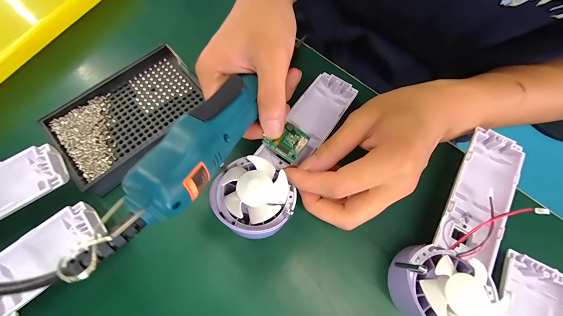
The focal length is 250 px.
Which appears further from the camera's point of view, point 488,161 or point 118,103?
point 118,103

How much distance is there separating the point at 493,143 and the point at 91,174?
1.158 ft

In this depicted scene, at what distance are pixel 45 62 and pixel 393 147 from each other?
38.3 centimetres

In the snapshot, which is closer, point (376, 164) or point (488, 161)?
point (376, 164)

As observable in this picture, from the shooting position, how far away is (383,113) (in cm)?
18.6

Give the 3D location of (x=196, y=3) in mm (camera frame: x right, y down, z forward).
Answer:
(-135, -246, 396)

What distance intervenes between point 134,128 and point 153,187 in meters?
0.137

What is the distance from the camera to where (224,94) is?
16.5 centimetres

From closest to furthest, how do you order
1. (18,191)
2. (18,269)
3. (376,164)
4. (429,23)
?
(376,164) → (18,269) → (18,191) → (429,23)

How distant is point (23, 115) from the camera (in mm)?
287

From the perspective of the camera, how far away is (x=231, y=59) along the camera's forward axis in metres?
0.188

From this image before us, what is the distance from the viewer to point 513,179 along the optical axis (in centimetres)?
20.4

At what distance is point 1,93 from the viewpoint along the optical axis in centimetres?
26.8

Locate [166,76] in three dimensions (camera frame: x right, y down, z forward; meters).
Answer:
(-0.119, -0.085, 0.257)

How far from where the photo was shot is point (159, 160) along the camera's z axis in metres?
0.132

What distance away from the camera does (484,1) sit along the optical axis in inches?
8.11

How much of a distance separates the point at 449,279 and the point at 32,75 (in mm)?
446

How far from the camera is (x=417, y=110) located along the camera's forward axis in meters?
0.183

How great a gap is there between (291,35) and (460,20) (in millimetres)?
170

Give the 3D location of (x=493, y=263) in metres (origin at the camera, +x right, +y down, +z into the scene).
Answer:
(0.152, 0.076, 0.179)

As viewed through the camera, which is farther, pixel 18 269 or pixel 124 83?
pixel 124 83

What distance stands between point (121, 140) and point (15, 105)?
16.4 centimetres

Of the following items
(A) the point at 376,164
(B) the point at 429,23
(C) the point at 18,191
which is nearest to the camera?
(A) the point at 376,164
